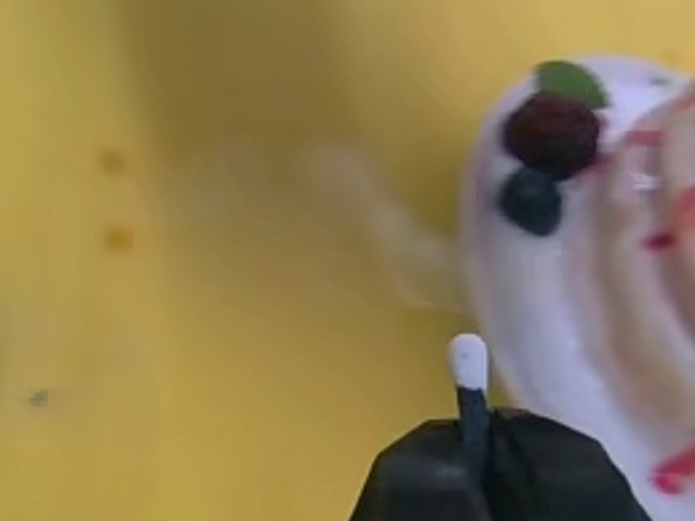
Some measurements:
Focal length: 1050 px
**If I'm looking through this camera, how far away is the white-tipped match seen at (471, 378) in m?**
0.10

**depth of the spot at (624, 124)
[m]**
0.23

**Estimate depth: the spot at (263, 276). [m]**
0.19

